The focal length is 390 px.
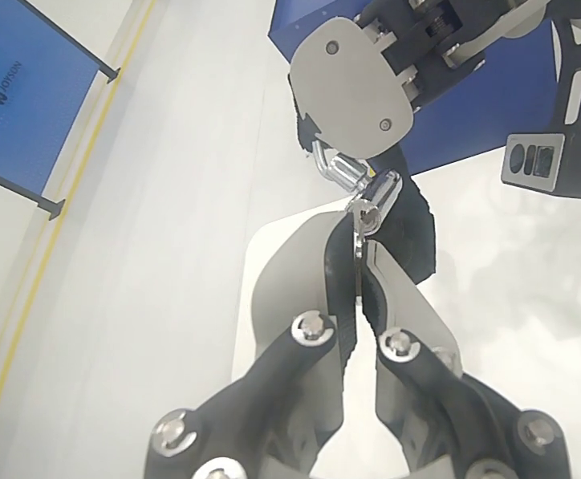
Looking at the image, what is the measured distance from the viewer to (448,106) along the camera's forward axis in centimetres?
65.2

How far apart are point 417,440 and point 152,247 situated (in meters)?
2.234

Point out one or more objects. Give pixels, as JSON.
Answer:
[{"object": "lock", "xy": [365, 186]}]

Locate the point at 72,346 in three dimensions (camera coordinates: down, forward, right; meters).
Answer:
(0.571, 2.234, -1.157)

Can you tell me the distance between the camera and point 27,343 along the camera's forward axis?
257.6cm

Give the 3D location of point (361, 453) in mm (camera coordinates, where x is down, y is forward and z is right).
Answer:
(248, 431, 80)

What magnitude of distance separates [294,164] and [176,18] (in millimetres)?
2754

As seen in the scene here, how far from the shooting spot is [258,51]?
2488 millimetres

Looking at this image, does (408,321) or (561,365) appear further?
(561,365)

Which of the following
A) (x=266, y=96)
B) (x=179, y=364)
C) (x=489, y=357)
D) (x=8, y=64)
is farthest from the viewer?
(x=8, y=64)

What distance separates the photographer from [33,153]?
314.2 centimetres

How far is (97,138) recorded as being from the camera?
3433 millimetres

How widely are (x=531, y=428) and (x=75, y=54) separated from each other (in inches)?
170.11

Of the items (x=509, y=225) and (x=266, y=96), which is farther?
(x=266, y=96)

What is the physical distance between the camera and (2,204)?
2.902 metres

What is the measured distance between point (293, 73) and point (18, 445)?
269.1 cm

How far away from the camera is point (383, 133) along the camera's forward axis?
0.166m

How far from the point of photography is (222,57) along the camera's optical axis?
2.751 metres
